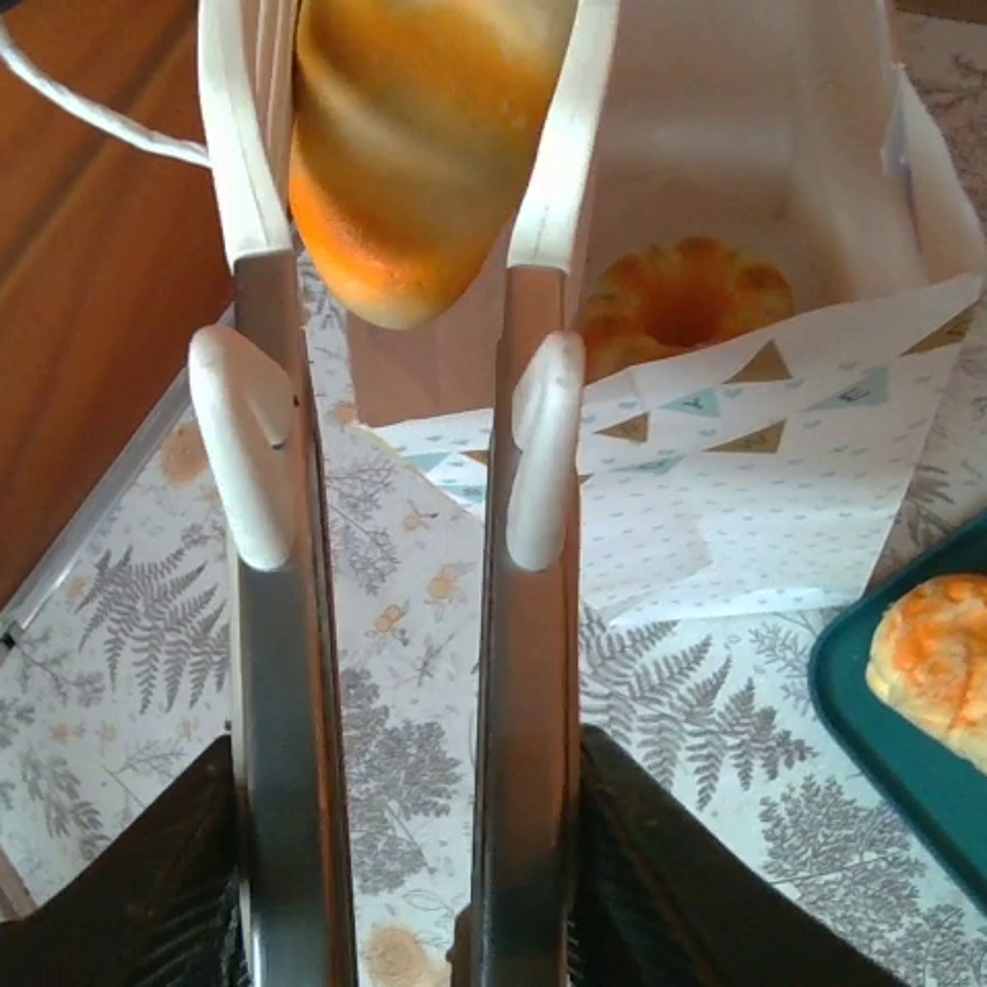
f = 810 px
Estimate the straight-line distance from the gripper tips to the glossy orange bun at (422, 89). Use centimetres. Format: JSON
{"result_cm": 10.7}
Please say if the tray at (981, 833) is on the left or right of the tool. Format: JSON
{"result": "right"}
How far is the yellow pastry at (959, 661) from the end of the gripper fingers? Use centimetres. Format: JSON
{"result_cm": 28.0}
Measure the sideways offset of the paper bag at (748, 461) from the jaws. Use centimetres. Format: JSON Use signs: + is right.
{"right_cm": 7.9}
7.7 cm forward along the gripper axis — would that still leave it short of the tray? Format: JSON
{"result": true}
